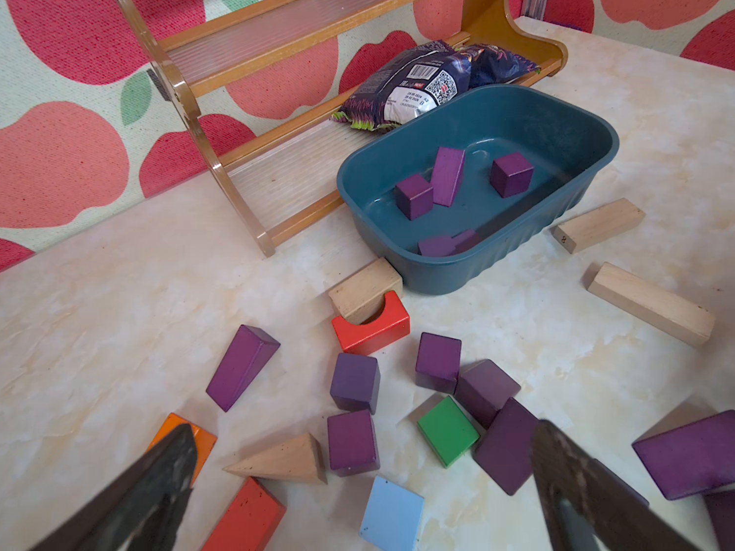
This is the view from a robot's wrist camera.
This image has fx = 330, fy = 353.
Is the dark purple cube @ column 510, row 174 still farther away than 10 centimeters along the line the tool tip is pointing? yes
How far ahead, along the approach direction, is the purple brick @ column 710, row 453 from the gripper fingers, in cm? 6.0 centimeters
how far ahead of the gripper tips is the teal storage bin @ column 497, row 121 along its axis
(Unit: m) 0.350 meters
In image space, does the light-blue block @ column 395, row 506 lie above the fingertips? no
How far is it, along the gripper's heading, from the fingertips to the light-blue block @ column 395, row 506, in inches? 1.7 inches
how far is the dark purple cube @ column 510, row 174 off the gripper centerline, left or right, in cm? 15.3 centimeters to the right
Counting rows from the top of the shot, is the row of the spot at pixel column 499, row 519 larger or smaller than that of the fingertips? larger
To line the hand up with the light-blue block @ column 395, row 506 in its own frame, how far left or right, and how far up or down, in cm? 2.1 centimeters to the right and 11.8 centimeters down
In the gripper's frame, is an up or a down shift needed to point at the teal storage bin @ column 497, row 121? up
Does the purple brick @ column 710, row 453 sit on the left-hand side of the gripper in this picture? no
